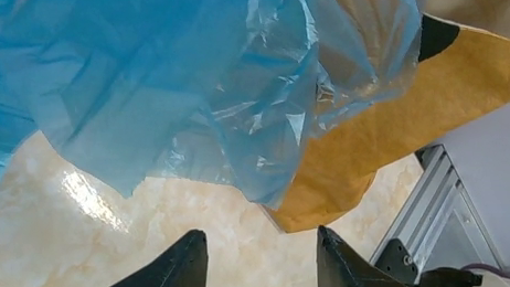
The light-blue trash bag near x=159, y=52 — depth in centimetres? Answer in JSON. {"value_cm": 11.2}
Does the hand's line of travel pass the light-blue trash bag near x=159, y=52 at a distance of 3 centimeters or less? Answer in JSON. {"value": false}
